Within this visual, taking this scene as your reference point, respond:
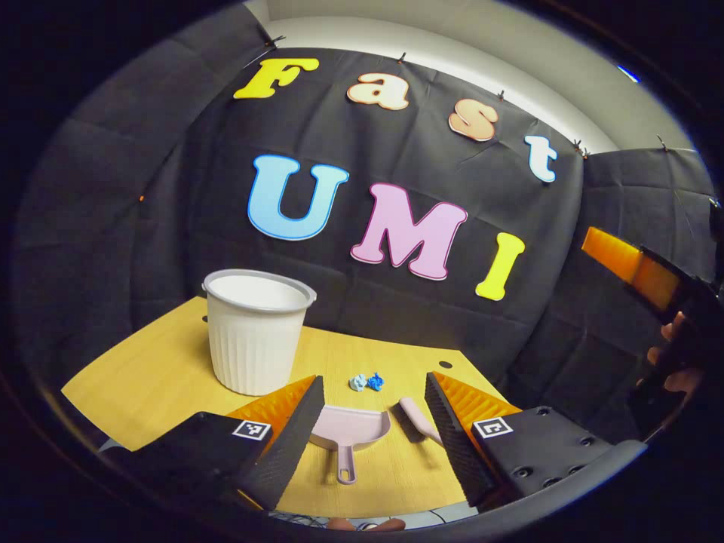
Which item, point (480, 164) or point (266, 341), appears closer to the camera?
point (266, 341)

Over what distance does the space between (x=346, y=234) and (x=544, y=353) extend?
916 millimetres

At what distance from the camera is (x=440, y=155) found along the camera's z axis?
709mm

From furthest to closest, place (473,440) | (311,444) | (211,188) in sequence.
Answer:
1. (211,188)
2. (311,444)
3. (473,440)

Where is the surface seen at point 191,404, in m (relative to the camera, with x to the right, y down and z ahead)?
(-0.328, 0.282, 0.302)

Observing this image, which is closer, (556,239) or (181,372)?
(181,372)

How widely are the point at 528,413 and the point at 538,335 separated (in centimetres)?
103.4

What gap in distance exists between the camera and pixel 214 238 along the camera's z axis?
0.706 m

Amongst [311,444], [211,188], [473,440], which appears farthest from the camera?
[211,188]

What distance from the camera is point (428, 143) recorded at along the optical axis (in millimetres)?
696

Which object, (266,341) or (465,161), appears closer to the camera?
(266,341)

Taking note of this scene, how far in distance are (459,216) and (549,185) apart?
1.743 ft

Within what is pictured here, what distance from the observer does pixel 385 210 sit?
73.4cm

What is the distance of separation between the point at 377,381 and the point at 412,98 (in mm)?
1048

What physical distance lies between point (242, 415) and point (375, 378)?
1.777ft

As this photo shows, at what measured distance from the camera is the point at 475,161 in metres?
0.720

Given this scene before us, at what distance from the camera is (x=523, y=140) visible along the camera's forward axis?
27.70 inches

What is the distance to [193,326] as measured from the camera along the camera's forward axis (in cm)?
57.6

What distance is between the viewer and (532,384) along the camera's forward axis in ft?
2.175

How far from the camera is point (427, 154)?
27.76 inches

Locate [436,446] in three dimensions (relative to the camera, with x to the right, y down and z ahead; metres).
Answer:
(0.148, 0.403, 0.350)

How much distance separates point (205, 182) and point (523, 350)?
1480mm

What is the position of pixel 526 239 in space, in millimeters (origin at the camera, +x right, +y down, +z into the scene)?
(650, -149, 788)
